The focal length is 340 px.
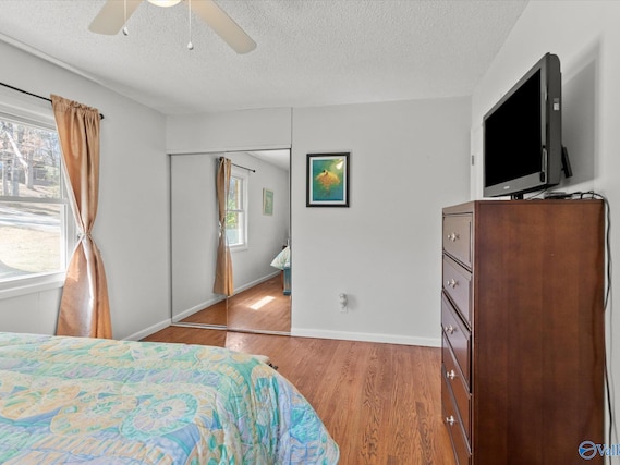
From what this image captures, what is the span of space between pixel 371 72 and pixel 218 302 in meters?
2.87

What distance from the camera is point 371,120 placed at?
11.5 feet

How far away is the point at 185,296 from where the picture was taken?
4.01m

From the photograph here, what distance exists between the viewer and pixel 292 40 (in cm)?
228

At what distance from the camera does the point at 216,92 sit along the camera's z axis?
3191 millimetres

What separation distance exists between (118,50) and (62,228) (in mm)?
1428

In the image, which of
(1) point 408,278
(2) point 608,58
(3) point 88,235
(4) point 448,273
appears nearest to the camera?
(2) point 608,58

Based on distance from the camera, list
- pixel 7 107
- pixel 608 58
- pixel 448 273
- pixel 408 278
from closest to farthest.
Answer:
pixel 608 58
pixel 448 273
pixel 7 107
pixel 408 278

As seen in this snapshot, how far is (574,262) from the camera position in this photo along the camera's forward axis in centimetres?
116

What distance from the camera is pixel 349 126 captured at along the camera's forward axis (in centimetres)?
355

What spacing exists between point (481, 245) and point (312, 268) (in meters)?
2.53

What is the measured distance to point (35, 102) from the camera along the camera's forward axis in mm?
2402

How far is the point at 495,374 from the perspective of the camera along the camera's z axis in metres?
1.22

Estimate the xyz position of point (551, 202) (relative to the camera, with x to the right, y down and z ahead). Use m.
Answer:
(0.79, -0.10, 1.16)

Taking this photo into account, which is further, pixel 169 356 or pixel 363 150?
pixel 363 150

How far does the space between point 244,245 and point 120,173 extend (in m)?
1.45

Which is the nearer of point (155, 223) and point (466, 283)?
point (466, 283)

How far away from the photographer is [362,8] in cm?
194

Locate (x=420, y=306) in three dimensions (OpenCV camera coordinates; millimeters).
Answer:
(1084, 732, 3451)

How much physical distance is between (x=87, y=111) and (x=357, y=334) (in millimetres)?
3195

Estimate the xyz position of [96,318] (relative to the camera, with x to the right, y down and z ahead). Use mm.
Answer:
(-1738, 699, 2731)

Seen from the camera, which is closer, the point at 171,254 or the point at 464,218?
the point at 464,218

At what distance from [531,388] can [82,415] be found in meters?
1.42
